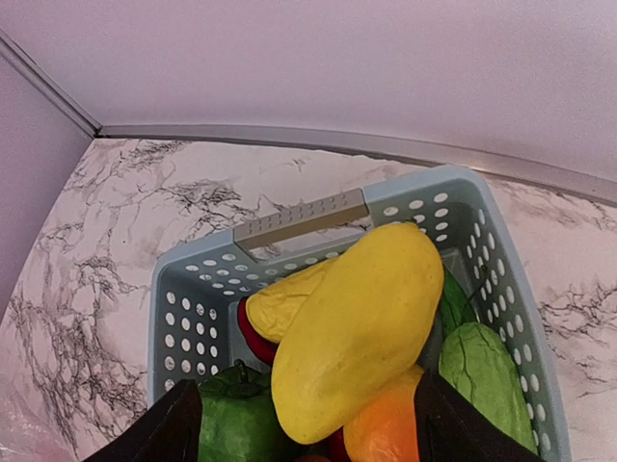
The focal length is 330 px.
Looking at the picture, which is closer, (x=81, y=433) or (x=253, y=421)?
(x=253, y=421)

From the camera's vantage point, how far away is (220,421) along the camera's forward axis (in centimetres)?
15.4

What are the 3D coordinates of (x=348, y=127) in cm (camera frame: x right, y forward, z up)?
(4.7, 32.1, 10.1)

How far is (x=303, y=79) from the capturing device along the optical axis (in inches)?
11.18

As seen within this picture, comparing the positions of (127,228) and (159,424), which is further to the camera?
(127,228)

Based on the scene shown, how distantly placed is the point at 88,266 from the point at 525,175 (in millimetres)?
497

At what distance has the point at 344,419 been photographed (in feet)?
0.445

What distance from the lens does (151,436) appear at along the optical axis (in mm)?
61

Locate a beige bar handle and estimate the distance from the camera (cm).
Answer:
[301, 217], 18.4 cm

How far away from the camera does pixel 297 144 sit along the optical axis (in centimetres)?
33.2

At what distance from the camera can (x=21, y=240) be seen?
512 mm

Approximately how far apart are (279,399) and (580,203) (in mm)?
260

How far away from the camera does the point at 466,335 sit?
0.490 ft

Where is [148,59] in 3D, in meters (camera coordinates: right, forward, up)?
(-0.184, 0.336, 0.205)

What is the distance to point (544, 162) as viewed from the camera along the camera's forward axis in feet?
0.747

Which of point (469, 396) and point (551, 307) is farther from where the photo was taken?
point (551, 307)

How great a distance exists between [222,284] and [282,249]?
5.7 centimetres

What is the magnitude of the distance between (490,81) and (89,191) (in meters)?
0.550
